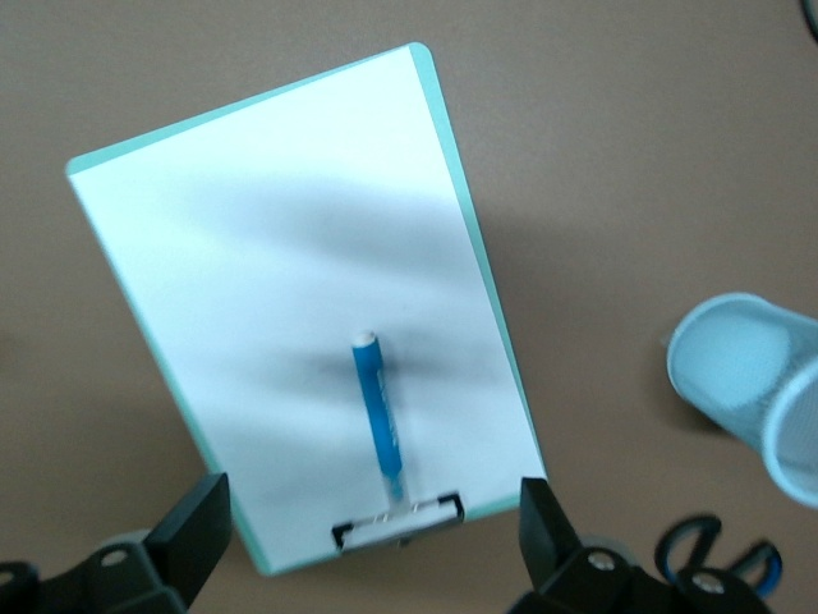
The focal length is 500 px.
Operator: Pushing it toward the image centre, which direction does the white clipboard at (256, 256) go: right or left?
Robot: right
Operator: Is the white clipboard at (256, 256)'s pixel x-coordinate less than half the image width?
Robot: yes
